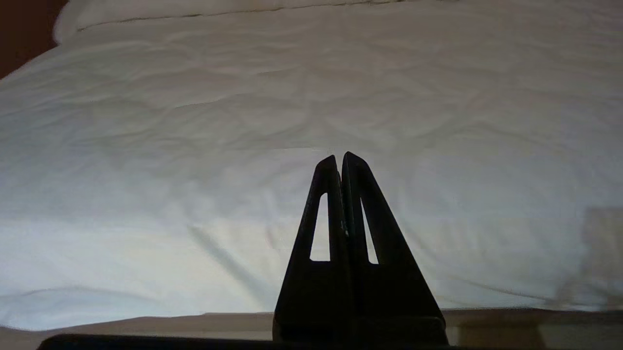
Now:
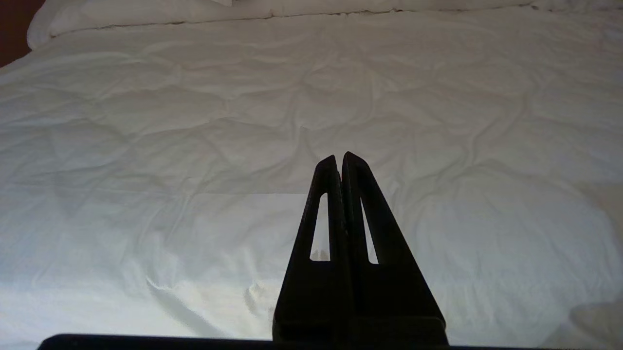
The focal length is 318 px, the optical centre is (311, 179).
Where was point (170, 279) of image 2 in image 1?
[204, 218]
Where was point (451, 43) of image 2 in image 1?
[448, 28]
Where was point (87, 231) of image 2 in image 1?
[131, 181]
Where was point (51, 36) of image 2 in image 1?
[78, 29]
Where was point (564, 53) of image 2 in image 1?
[553, 34]
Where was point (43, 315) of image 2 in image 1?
[97, 250]
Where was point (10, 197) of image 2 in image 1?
[64, 157]
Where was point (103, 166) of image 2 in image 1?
[139, 132]
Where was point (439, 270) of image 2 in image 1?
[432, 207]
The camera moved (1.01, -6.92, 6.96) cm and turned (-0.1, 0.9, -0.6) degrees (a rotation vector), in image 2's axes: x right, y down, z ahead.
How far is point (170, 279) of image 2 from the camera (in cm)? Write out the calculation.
Match in image 1: (204, 218)
Lens distortion: small
With the camera's turn undone = (204, 218) rotated by (0.1, -0.9, 0.6) degrees = (198, 216)
Disparity in y = 216 - 279 = -63 px
Pixels from centre = 216 - 179 = 37 px
Depth = (focal length × move down - pixels from centre × move ahead) / disparity = (318 × (-6.92) - 37 × 6.96) / (-63) = (-2200.56 - 257.52) / (-63) = -2458.08 / (-63) = 39.0 cm
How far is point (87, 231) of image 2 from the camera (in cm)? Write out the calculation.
Match in image 1: (131, 181)
Lens distortion: small
With the camera's turn undone = (131, 181) rotated by (0.1, -0.9, 0.6) degrees = (124, 179)
Disparity in y = 179 - 231 = -52 px
Pixels from centre = 179 - 179 = 0 px
Depth = (focal length × move down - pixels from centre × move ahead) / disparity = (318 × (-6.92) - 0 × 6.96) / (-52) = (-2200.56 - 0) / (-52) = -2200.56 / (-52) = 42.3 cm
